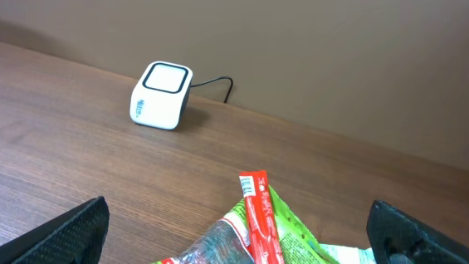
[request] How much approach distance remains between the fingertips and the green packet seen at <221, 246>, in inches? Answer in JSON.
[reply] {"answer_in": 4.5}
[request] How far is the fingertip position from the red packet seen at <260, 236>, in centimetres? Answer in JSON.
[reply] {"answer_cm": 19.5}
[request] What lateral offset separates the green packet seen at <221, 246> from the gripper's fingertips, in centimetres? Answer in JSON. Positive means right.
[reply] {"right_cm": -1.7}
